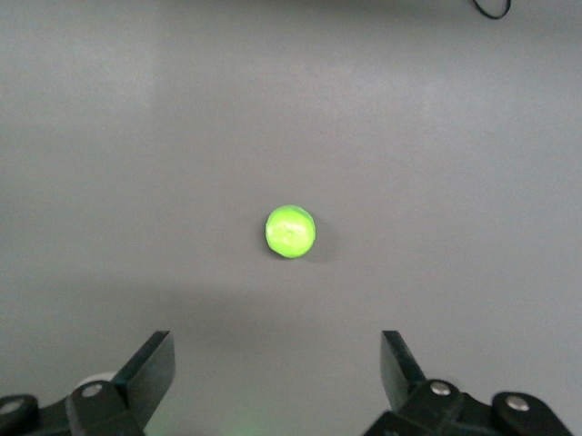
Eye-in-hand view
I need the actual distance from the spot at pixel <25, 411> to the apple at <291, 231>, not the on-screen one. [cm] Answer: 40.3cm
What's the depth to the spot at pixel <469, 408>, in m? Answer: 0.102m
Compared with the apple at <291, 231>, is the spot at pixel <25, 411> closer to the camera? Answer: Yes
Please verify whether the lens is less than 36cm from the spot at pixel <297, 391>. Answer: No
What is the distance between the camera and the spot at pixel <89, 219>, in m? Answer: 0.564m
